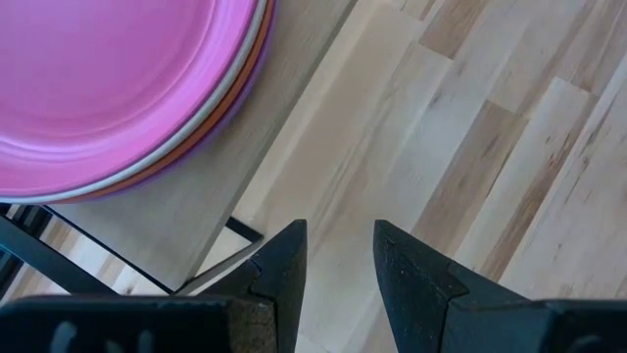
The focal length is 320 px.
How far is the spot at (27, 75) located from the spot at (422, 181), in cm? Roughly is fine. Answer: About 28 cm, straight-line.
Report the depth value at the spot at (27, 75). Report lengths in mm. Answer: Its depth is about 141 mm.
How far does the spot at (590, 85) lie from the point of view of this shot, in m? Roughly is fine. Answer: The depth is 0.29 m.
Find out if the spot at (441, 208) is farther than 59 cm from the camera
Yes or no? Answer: no
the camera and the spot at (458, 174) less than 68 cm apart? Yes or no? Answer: yes
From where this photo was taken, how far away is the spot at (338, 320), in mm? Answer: The depth is 292 mm.
